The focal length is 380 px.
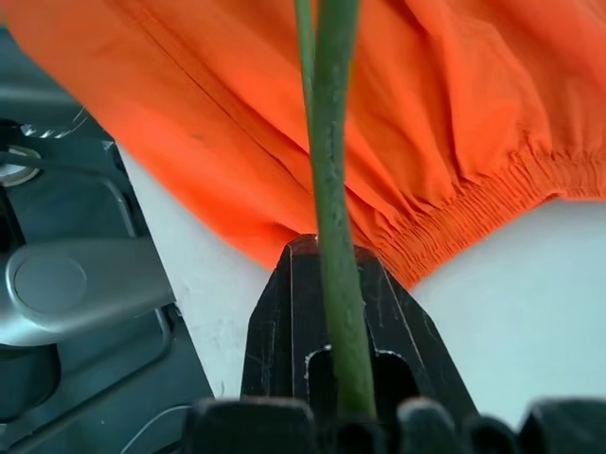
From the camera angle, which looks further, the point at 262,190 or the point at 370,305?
the point at 262,190

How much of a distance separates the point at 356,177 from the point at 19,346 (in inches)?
13.43

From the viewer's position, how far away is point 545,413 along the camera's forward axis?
4.6 centimetres

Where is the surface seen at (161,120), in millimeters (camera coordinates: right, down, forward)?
(-74, -57, 200)

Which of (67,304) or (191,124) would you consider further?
(67,304)

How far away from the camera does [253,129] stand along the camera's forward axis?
0.664 ft

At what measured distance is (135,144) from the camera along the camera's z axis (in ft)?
0.685

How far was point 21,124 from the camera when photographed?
0.425 meters

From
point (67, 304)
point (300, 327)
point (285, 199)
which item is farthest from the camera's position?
point (67, 304)

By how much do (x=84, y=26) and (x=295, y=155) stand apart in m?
0.139

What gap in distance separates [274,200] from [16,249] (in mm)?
266

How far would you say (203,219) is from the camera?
0.210 metres

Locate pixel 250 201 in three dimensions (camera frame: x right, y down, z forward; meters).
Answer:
(-0.025, -0.013, 0.195)

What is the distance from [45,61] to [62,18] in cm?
2.6

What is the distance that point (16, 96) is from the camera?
0.386 metres

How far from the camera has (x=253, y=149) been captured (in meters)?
0.199

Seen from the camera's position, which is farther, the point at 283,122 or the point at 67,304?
the point at 67,304

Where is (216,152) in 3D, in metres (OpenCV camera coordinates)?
(-0.043, -0.039, 0.196)

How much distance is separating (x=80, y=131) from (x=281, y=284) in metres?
0.521

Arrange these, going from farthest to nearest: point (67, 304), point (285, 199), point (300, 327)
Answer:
point (67, 304) > point (285, 199) > point (300, 327)

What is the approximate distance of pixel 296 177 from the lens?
19.7 centimetres

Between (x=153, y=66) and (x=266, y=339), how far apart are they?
194mm

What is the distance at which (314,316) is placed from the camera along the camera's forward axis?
63mm
